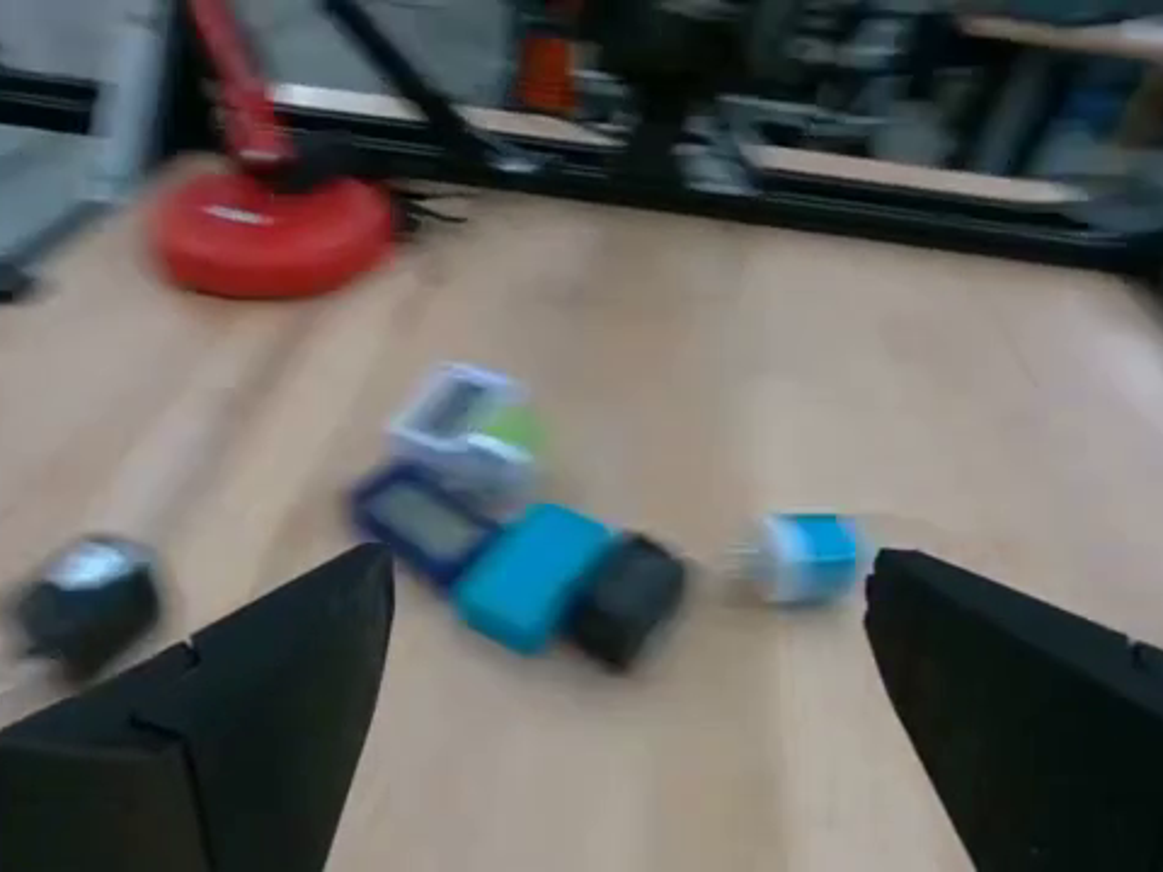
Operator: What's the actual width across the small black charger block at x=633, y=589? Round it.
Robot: 0.03 m
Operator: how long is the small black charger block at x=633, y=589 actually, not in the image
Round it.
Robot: 0.05 m
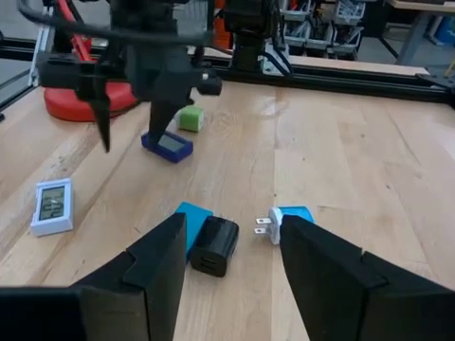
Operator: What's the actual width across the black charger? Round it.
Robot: 0.03 m
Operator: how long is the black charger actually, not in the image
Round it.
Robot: 0.05 m
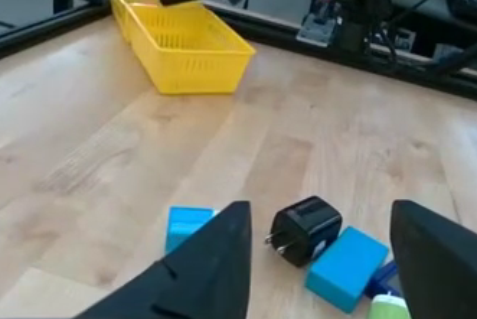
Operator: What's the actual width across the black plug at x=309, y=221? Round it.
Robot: 0.05 m
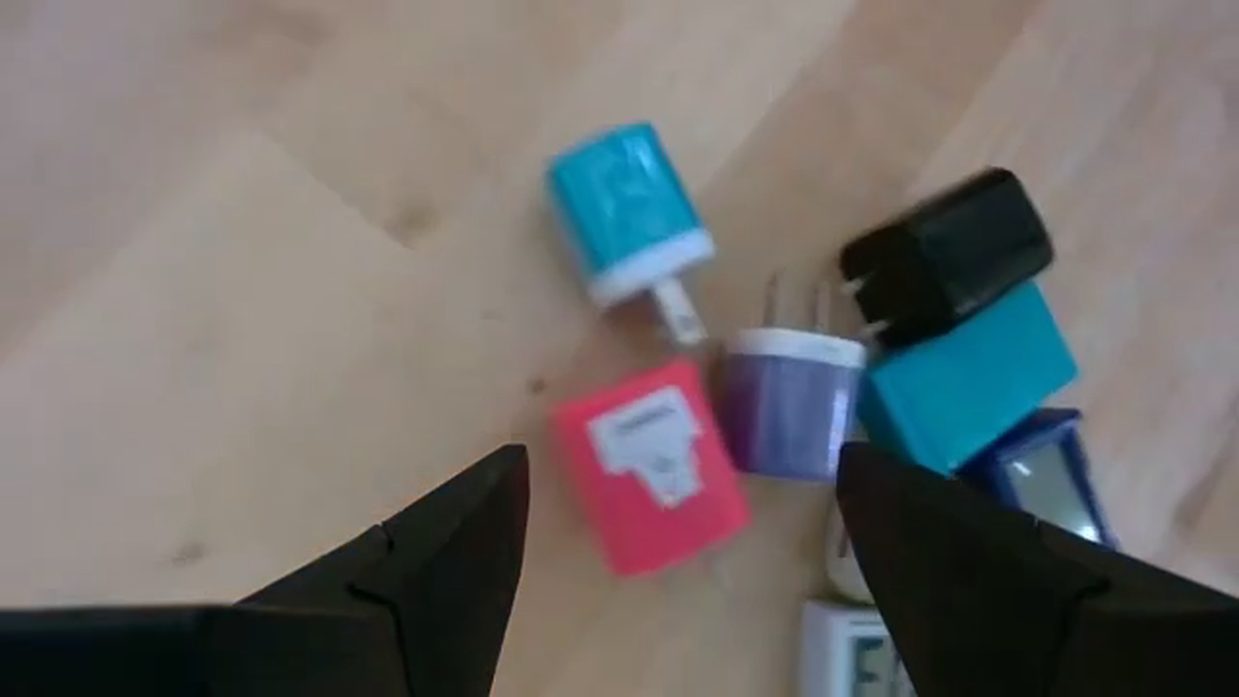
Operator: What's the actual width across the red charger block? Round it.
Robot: 0.03 m
